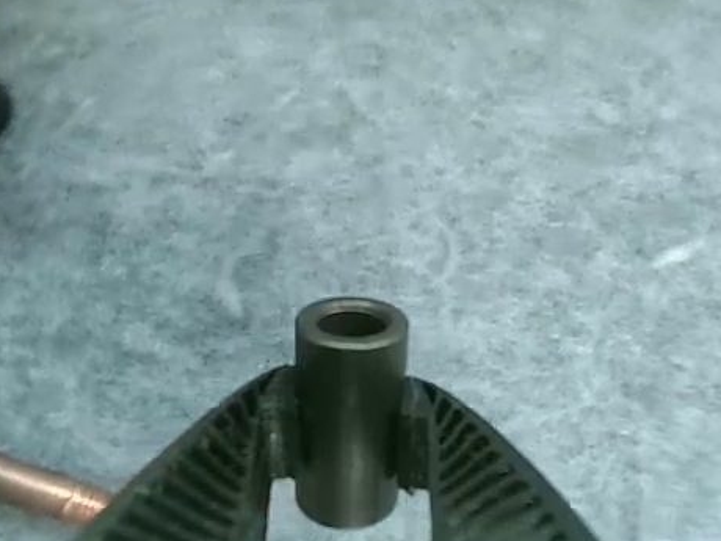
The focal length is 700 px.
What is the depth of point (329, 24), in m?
0.18
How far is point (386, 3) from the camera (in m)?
0.18
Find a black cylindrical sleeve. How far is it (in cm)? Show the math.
Location: (351, 352)
Edge pixels: (347, 527), (352, 298)
Apparent size = √((352 − 347)² + (527 − 298)²) = 229 px
Physical size ≈ 3.8 cm
Distance from the camera = focal length × physical size / apparent size = 700 × 3.8 / 229 = 11.6 cm
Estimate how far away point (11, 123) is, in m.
0.17
